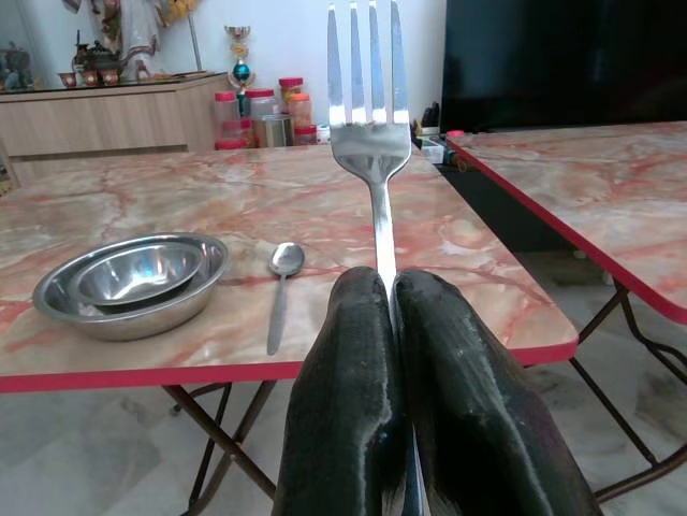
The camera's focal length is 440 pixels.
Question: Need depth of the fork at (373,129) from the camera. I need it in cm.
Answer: The camera is 13.1 cm from the fork at (373,129).

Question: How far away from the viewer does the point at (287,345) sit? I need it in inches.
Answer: 14.7 in, roughly.

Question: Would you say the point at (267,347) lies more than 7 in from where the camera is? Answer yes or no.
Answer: Yes

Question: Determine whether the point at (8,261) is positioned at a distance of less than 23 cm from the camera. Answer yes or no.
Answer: No

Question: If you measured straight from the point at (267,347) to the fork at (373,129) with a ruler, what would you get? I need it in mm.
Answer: It's about 279 mm.

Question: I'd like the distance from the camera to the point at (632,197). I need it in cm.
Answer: It's roughly 66.2 cm from the lens.

